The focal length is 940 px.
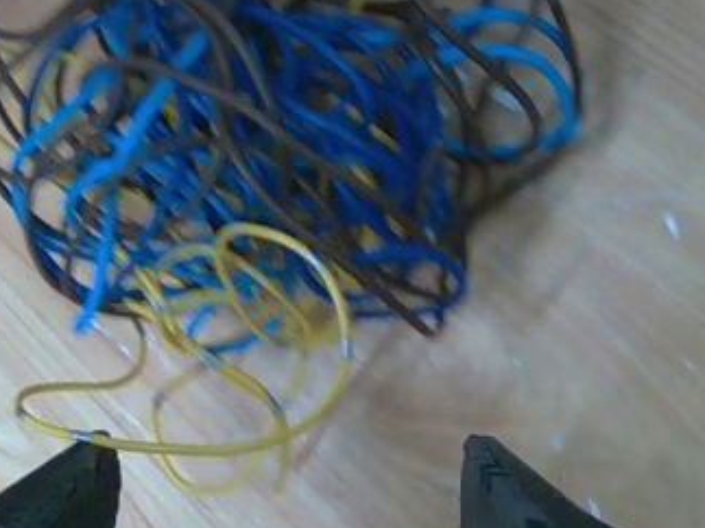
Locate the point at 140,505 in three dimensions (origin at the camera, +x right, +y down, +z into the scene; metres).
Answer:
(-0.048, 0.055, 0.209)

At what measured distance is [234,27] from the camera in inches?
6.31

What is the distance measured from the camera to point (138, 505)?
209mm

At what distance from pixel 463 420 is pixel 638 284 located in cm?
4.2

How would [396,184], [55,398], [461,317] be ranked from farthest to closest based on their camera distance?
[55,398] → [461,317] → [396,184]

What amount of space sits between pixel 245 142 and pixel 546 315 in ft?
0.213

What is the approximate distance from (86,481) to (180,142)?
0.220 ft

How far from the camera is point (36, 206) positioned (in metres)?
0.211

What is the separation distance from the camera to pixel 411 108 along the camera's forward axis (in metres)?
0.166

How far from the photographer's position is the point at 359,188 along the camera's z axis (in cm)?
15.7

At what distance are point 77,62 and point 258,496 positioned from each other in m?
0.105

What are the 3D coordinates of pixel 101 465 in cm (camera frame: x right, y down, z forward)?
(-3.6, 2.9, 13.2)

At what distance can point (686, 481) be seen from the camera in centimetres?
17.0

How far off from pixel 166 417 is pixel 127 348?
0.060 ft

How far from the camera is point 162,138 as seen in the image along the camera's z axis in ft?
0.554

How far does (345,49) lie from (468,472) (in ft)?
0.258

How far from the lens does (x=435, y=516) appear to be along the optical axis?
18.6 centimetres

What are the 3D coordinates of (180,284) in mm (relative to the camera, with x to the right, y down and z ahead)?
(-36, 5, 197)

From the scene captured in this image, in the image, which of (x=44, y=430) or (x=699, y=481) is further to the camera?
(x=44, y=430)

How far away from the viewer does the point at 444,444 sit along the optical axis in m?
0.186

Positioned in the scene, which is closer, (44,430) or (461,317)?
(461,317)

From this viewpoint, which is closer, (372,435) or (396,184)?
(396,184)

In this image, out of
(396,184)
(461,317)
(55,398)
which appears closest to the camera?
(396,184)
